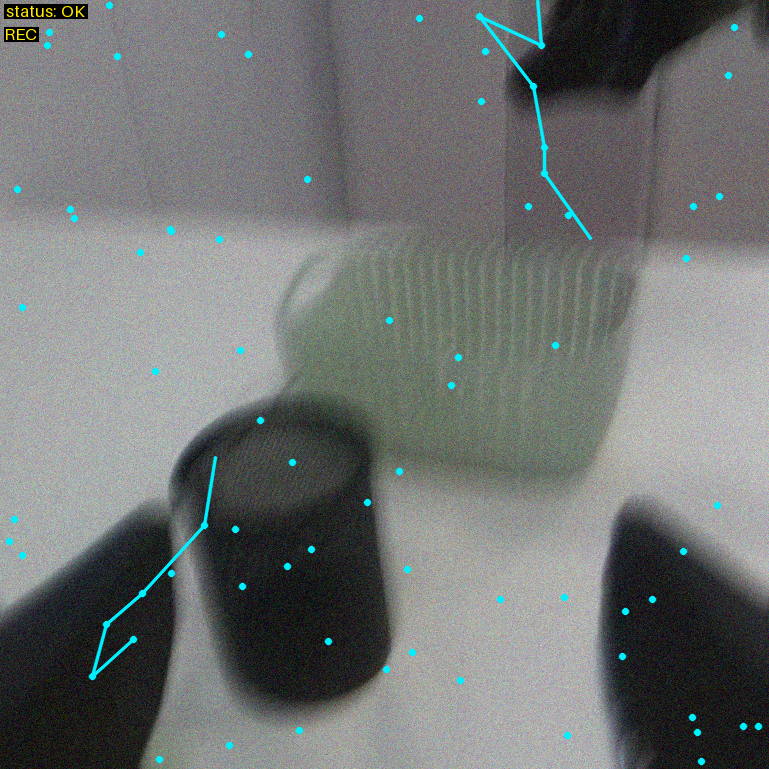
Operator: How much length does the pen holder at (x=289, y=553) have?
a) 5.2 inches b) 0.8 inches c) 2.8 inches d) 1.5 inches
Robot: a) 5.2 inches
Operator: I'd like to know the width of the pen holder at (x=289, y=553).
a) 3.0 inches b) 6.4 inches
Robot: a) 3.0 inches
